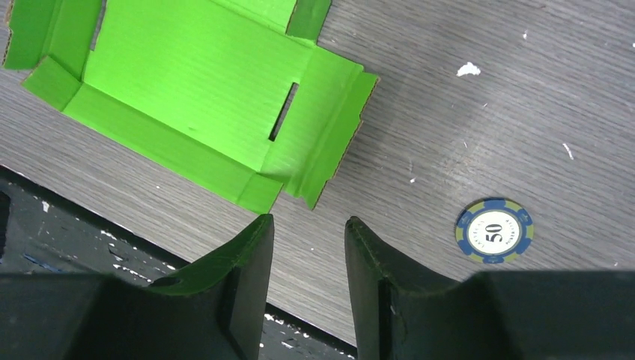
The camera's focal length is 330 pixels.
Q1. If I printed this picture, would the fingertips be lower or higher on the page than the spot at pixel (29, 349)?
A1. higher

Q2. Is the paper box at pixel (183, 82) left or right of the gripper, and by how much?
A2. 71 millimeters to the left

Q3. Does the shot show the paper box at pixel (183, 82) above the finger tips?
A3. yes

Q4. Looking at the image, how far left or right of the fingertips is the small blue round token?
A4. 103 millimeters to the right

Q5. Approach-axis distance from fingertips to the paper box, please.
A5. 81 millimeters

